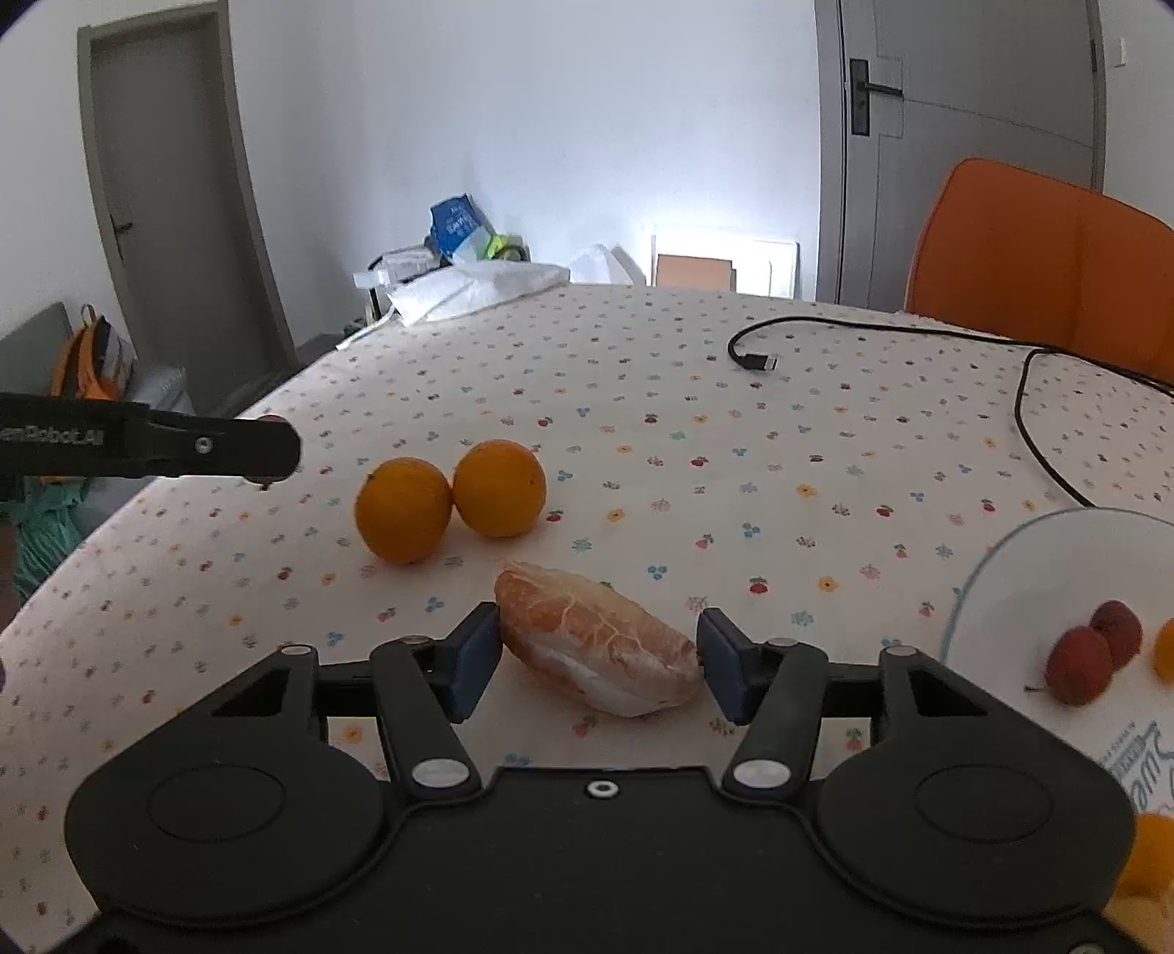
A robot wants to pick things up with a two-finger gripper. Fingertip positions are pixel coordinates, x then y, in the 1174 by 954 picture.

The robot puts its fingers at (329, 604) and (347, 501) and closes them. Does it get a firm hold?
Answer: No

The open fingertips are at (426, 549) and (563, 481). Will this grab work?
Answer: No

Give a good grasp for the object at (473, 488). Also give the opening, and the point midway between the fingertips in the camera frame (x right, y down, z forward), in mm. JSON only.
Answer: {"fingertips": [[354, 543], [553, 478]], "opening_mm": 90, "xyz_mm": [-62, 11, 223]}

